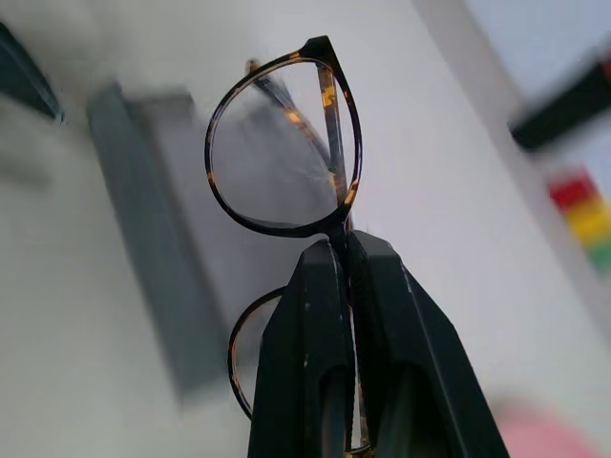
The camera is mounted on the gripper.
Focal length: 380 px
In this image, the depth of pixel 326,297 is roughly 6.9 cm.
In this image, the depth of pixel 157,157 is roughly 21.4 cm.
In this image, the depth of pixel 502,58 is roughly 62.0 cm.
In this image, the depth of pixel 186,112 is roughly 23.7 cm.
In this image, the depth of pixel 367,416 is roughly 7.0 cm.
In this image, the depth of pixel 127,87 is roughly 22.8 cm.
